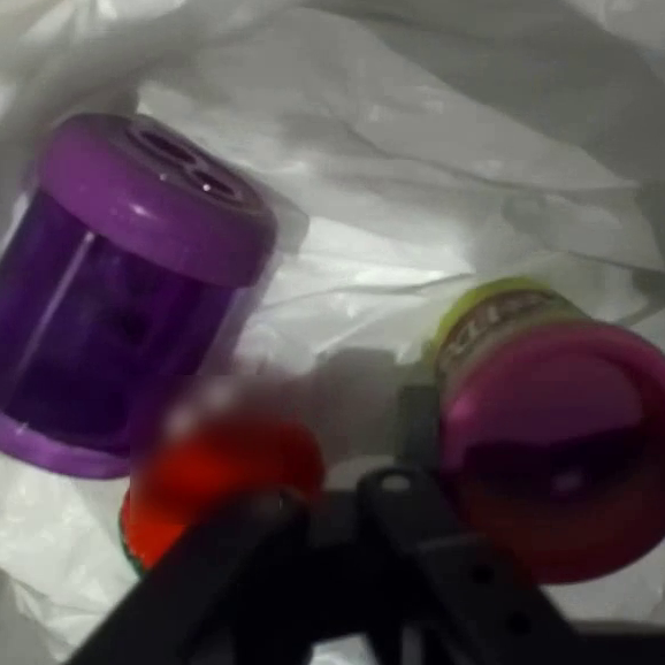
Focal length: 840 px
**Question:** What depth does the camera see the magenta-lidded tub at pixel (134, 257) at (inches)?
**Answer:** Estimated at 5.9 in.

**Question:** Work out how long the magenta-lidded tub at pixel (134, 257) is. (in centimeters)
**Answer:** Looks like 6.9 cm.

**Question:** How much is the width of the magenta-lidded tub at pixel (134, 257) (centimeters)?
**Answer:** About 4.1 cm.

